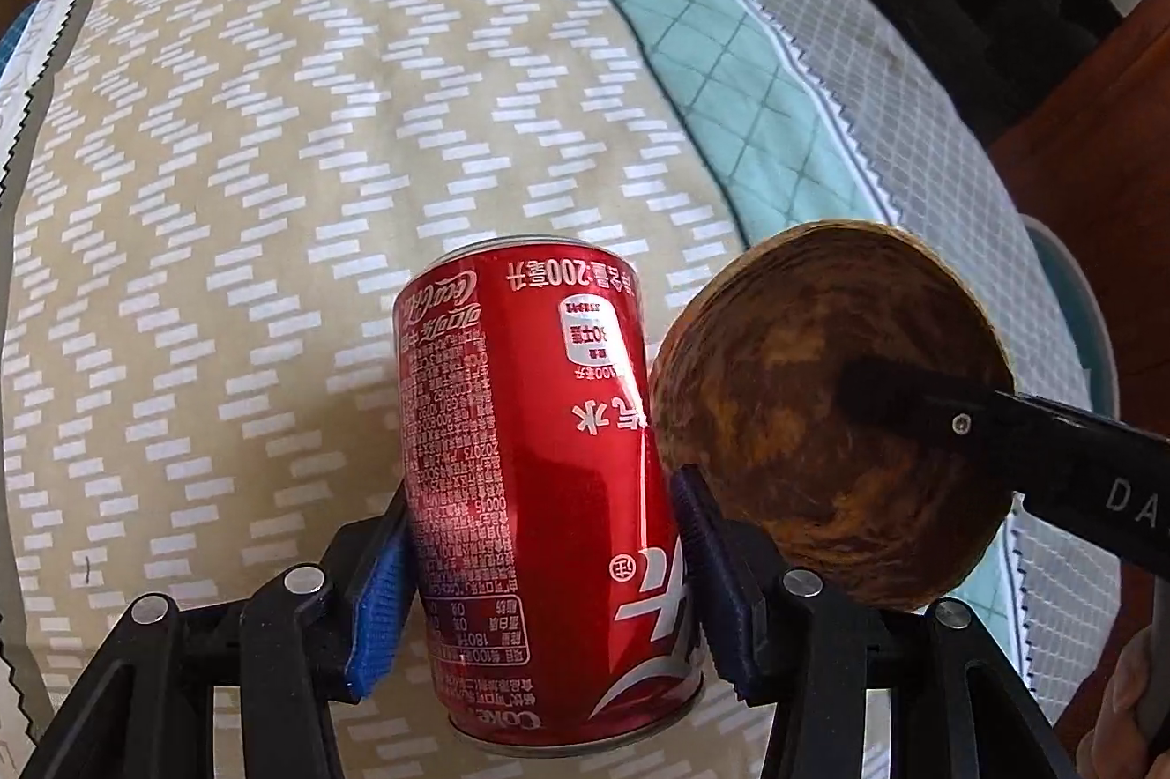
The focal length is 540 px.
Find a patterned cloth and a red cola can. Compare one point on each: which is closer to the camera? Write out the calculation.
Patterned cloth: pixel (214, 159), depth ≈ 15.2 cm
Red cola can: pixel (553, 585), depth ≈ 7.6 cm
Depths: 7.6 < 15.2
Answer: red cola can
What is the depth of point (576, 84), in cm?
18.3
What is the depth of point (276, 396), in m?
0.133
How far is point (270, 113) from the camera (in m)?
0.161
